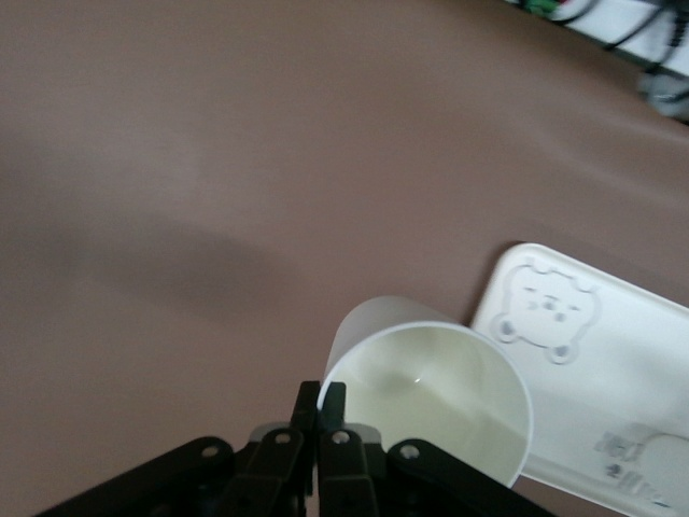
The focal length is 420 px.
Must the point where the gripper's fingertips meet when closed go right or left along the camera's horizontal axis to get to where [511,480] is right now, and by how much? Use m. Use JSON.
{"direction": "right", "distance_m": 0.072}

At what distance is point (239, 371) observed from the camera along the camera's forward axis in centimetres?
41.0

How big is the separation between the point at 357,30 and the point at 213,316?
308 millimetres

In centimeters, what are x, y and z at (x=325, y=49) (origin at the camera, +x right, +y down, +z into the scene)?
(-2.1, -20.4, 39.6)

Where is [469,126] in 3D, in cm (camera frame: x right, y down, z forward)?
(12.0, -13.4, 40.8)

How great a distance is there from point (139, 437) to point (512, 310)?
39.1cm

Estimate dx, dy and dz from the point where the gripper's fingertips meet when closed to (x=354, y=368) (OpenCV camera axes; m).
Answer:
(0.014, 0.000, 0.081)

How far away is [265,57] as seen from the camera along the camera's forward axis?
39.4 centimetres

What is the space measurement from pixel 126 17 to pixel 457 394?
0.431 meters

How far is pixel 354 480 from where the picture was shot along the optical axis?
9.5 centimetres

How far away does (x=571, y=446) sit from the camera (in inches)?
16.93

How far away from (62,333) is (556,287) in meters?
0.486

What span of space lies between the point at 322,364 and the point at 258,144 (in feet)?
0.729

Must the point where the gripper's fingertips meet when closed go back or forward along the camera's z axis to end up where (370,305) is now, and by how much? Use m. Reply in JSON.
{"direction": "forward", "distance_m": 0.142}

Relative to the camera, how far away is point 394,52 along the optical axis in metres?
0.400

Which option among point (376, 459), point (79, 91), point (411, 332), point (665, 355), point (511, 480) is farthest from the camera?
point (665, 355)

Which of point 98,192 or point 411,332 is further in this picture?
point 98,192

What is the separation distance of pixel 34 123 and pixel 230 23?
206mm

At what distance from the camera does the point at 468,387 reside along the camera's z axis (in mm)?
209

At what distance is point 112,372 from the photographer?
40.4 centimetres

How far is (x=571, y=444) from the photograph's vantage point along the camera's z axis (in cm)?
43.0

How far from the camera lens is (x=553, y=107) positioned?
1.348 ft

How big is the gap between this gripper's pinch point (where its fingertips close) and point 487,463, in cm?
7.1

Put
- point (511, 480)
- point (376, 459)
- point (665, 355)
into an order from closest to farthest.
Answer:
point (376, 459), point (511, 480), point (665, 355)

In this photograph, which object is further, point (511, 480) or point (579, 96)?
point (579, 96)

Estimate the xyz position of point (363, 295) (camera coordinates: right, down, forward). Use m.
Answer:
(0.015, 0.032, 0.412)
